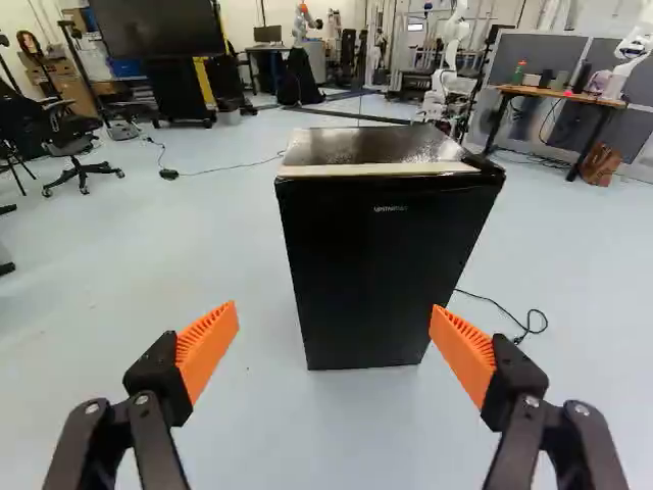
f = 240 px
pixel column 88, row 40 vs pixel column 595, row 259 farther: pixel column 88, row 40
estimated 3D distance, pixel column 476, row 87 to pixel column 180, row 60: 13 ft
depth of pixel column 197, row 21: 10 ft
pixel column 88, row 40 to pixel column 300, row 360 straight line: 18 ft
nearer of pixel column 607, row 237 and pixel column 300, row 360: pixel column 300, row 360
